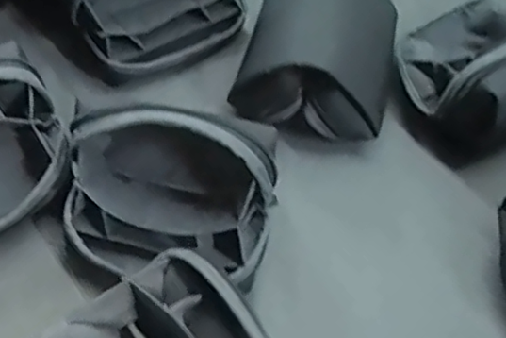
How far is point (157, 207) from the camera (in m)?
0.412
